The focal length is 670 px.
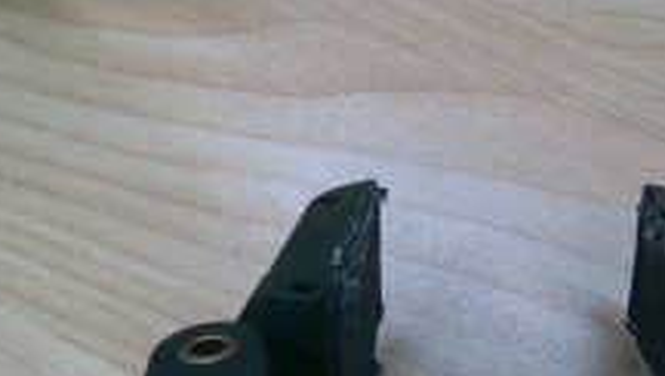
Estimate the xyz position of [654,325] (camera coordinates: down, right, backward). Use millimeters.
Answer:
(21, 50, -97)

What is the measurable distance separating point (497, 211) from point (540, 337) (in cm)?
2.6

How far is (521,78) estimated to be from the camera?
0.142 m

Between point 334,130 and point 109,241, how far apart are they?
0.048 m

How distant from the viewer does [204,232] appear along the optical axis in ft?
0.438

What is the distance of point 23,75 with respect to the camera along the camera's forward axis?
0.548 ft

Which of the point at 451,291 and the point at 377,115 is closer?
the point at 451,291

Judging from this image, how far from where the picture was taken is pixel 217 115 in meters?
0.150

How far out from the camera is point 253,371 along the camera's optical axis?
0.221 ft

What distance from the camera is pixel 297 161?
139mm

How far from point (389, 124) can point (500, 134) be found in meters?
0.023

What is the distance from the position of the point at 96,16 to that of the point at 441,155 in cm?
9.4

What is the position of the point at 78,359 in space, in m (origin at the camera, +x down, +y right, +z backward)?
(0.030, -0.043, -0.123)

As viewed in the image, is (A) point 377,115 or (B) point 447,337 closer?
(B) point 447,337

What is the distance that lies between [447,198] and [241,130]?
0.153 ft

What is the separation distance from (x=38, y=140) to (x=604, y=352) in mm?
123

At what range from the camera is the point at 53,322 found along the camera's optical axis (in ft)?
0.421

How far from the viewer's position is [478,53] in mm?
148

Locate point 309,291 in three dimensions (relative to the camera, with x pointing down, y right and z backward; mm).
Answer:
(11, -2, -75)

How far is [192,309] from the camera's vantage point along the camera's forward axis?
0.125m
